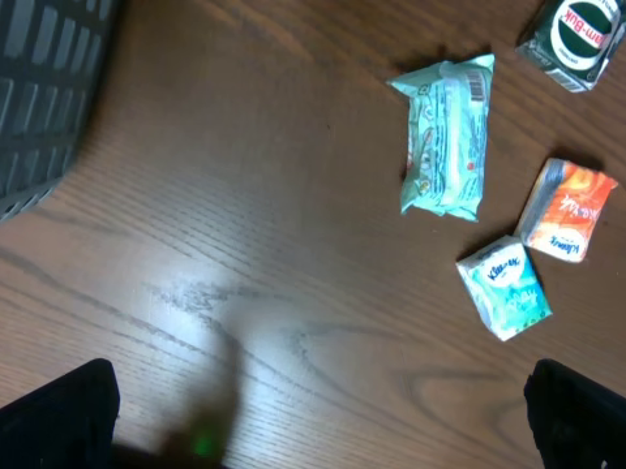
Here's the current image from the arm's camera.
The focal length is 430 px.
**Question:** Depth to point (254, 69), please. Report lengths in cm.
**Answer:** 32.1

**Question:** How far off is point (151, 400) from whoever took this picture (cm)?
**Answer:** 37.6

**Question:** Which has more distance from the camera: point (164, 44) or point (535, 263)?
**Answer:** point (535, 263)

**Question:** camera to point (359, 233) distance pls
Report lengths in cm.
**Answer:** 35.4

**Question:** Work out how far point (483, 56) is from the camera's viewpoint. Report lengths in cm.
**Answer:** 31.7

